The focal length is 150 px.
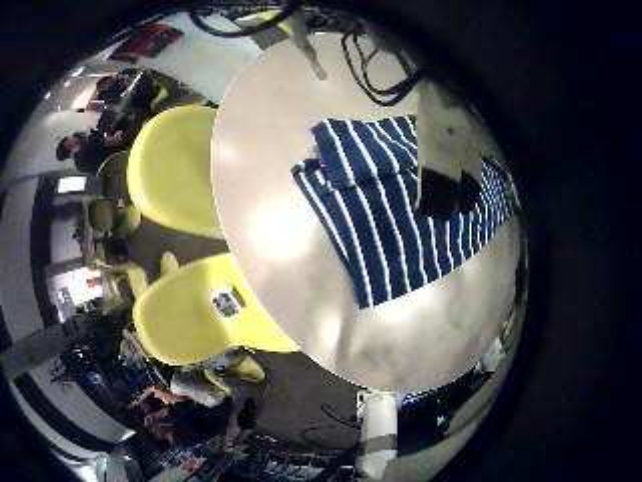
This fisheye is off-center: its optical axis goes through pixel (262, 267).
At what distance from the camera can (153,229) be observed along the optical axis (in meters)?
1.71

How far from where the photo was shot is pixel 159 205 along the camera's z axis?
30.5 cm

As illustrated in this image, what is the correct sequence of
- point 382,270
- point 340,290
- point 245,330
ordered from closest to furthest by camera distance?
point 382,270
point 340,290
point 245,330

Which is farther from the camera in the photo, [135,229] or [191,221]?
[135,229]

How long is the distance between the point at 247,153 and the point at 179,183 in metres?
0.23

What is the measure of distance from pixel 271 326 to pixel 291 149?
2.080 feet

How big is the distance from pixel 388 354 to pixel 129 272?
2.03 metres

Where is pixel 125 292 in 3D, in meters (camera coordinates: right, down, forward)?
(-2.449, 0.450, 2.093)

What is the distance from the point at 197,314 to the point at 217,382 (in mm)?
792

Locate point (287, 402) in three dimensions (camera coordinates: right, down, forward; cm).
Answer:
(31.4, 160.4, 137.3)

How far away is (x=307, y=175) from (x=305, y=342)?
0.26m

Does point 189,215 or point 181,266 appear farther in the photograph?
point 181,266

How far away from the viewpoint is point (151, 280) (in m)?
2.00

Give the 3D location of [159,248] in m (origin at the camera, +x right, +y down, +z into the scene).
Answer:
(-1.320, -0.251, 1.711)

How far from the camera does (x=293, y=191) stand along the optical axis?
0.642ft

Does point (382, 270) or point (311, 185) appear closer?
point (382, 270)

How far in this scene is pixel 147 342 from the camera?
19.19 inches

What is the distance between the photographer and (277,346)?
638 millimetres

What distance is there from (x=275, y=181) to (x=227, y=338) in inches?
30.64

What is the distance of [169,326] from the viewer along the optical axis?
0.57 m

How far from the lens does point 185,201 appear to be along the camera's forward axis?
1.138 ft

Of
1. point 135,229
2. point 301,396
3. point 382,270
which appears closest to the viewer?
point 382,270

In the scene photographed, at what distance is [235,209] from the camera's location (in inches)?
9.54
